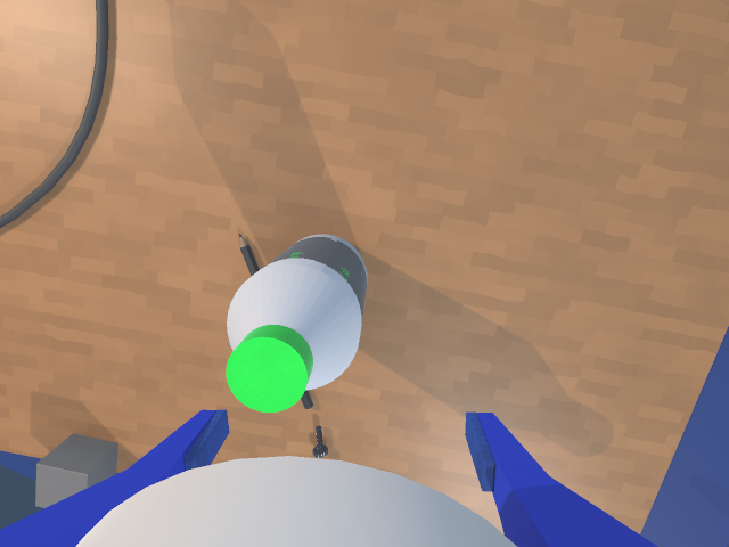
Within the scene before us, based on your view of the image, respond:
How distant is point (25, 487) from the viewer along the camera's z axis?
1201mm

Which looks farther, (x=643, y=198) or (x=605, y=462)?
(x=605, y=462)

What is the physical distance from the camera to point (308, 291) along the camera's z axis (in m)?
0.176

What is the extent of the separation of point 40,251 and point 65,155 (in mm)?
76

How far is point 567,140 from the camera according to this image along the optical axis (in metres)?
0.268

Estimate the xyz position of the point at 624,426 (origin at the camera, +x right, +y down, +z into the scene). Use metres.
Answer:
(0.200, 0.118, 0.313)

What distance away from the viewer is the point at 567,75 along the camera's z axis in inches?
10.21

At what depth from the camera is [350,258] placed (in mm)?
249

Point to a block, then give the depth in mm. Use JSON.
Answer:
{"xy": [74, 468], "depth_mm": 300}

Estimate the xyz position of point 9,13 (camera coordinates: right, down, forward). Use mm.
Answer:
(-230, -169, 264)

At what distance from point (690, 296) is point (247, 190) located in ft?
1.053

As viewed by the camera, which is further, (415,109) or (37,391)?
(37,391)

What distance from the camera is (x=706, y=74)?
256mm

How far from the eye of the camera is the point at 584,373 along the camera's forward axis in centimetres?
30.4

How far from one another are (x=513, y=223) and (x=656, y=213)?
0.314 ft

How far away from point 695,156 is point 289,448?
358mm

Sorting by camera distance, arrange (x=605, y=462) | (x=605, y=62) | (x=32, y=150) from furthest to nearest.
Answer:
1. (x=605, y=462)
2. (x=32, y=150)
3. (x=605, y=62)

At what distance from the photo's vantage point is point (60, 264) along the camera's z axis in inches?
11.86

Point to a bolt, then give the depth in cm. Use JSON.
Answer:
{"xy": [319, 447], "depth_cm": 31.8}

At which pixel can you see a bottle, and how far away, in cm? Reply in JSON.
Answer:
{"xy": [296, 323], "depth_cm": 16.4}
